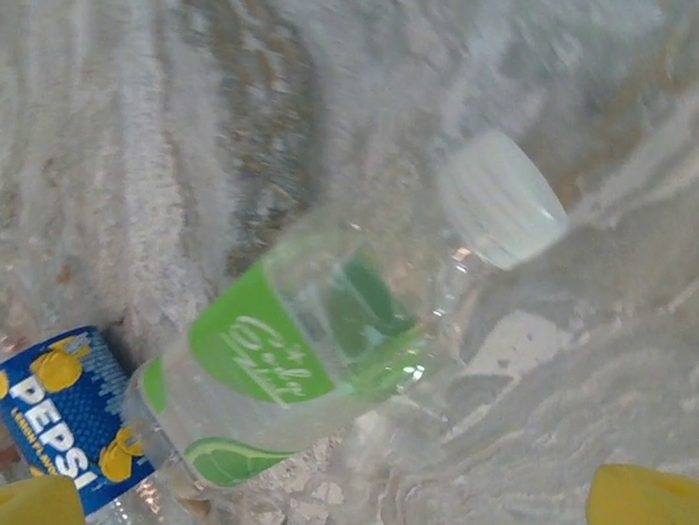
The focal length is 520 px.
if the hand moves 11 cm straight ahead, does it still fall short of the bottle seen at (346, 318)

no

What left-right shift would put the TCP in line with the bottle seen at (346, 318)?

0.4 cm to the right

